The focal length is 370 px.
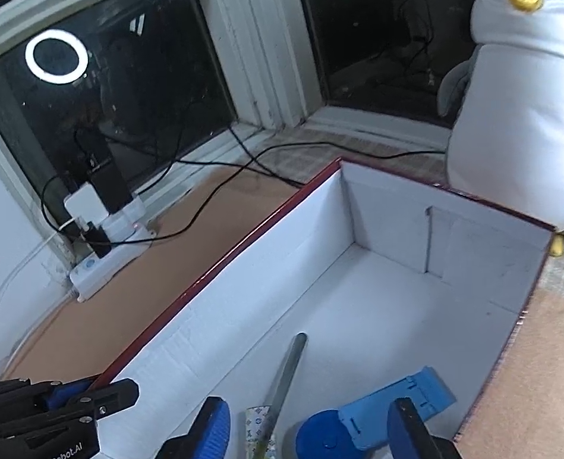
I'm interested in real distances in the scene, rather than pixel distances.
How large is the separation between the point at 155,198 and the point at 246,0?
0.35 metres

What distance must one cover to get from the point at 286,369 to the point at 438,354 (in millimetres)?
123

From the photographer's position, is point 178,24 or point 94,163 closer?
point 94,163

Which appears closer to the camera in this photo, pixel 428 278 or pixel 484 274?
pixel 484 274

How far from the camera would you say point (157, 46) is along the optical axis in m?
0.50

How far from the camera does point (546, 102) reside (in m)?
0.24

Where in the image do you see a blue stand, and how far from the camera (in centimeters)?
[365,421], 21.6 centimeters

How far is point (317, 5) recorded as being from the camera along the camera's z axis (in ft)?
1.68

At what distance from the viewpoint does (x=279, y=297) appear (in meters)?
0.31

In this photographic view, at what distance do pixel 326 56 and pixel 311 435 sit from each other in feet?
1.86

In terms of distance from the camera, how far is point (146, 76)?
20.11 inches

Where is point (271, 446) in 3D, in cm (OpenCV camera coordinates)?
(-0.9, 15.0, 22.4)

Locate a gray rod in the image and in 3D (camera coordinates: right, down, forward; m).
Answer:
(285,380), at (0.002, 0.118, 0.272)

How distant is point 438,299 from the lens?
0.30 m

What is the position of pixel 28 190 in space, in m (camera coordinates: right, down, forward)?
(-0.338, -0.072, 0.407)

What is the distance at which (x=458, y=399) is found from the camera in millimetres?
223

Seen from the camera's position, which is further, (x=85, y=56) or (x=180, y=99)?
(x=180, y=99)

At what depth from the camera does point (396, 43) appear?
18.28 inches

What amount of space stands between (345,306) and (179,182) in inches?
14.16
